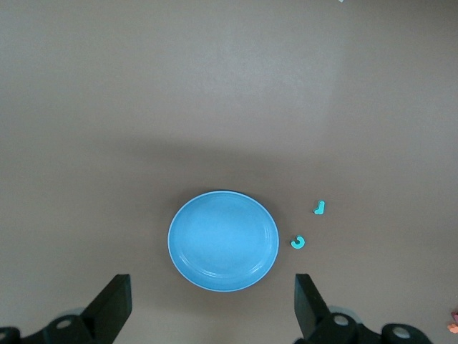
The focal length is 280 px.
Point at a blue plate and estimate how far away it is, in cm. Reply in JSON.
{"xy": [223, 234], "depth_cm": 51.2}
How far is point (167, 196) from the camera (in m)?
0.499
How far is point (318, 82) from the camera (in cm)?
45.1
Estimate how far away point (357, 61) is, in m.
0.443
